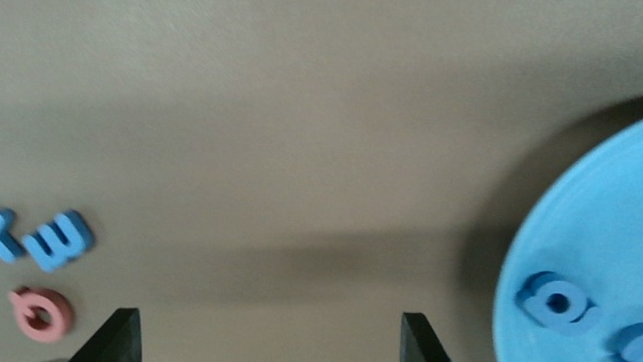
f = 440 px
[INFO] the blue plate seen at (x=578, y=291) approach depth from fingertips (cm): 3.7
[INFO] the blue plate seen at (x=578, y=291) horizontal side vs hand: right
